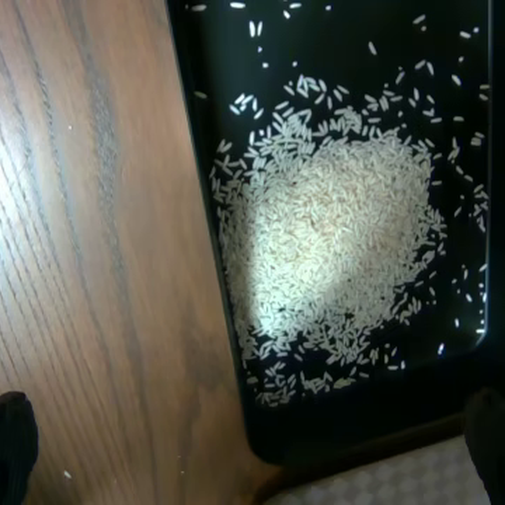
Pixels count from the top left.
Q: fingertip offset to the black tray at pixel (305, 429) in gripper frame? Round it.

Travel 4 cm right, 15 cm down and 13 cm forward.

